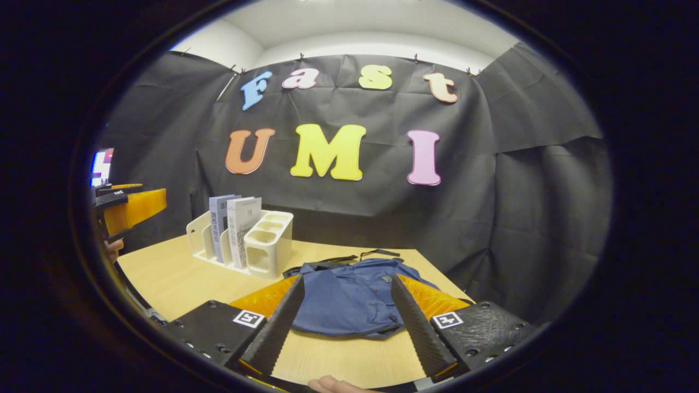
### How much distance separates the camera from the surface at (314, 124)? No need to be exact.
82 centimetres

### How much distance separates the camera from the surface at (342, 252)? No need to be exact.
78 centimetres

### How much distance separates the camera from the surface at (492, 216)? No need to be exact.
66 centimetres

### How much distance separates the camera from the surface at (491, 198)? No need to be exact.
65 centimetres

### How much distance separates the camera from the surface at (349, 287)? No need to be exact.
42 centimetres

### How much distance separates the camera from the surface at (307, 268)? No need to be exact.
51 centimetres

